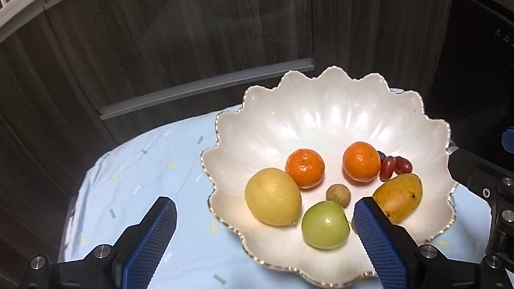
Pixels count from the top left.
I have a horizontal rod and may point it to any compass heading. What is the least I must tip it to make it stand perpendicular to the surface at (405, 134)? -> 36 deg
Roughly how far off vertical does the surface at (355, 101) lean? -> 39 deg
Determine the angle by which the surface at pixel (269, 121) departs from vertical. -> 42 deg
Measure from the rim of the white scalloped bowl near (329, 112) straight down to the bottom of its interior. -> 6.1 cm
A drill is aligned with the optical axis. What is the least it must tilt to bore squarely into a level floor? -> 42 deg
